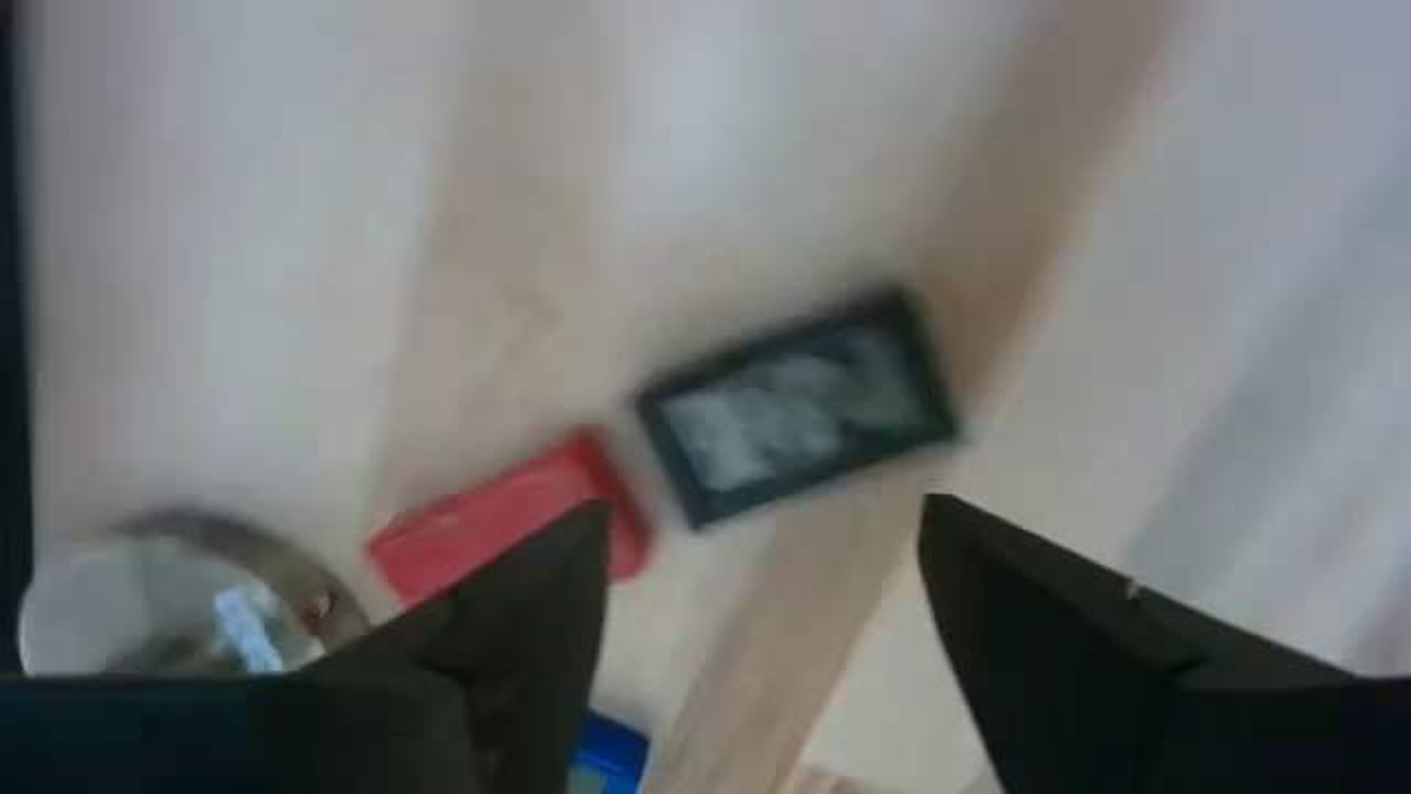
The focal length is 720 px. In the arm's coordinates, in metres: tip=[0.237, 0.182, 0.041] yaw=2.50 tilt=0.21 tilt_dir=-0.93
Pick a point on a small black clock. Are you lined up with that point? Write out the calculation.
Small black clock: pixel (821, 398)
Spot straight below the gripper: (801, 430)
Error right in the picture ≈ 0.004 m
Error up in the picture ≈ 0.008 m
Picture right, in the arm's axes = (cos(yaw), sin(yaw)) = (cos(2.50), sin(2.50)) = (-0.801, 0.598)
Picture up, in the arm's axes = (-sin(yaw), cos(yaw)) = (-0.598, -0.801)
Move = error right × picture right + error up × picture up = 0.004 × (-0.801, 0.598) + 0.008 × (-0.598, -0.801) = (-0.008, -0.004) m
Goal = tip + move = (0.237, 0.182) + (-0.008, -0.004) = (0.229, 0.178) m
Length of the move = √((-0.008)² + (-0.004)²) = 0.009 m
Lined up (within 0.02 m)? 0.009 < 0.02, so yes
